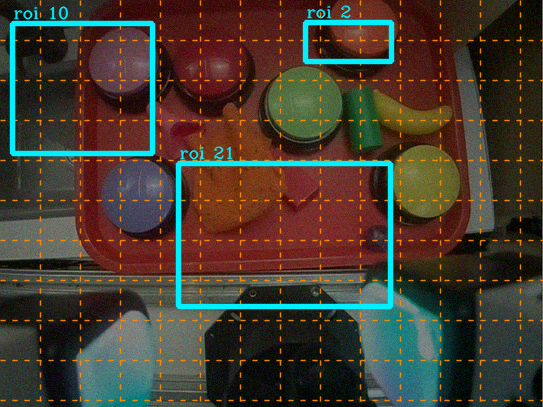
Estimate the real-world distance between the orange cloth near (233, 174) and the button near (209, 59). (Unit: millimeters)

110

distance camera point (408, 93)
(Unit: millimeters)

297

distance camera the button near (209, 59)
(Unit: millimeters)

256

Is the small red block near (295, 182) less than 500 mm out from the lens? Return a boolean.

True

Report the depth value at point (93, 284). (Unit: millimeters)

284

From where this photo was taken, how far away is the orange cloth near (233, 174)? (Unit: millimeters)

266

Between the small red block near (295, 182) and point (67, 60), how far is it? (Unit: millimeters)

292

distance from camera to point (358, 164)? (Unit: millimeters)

292

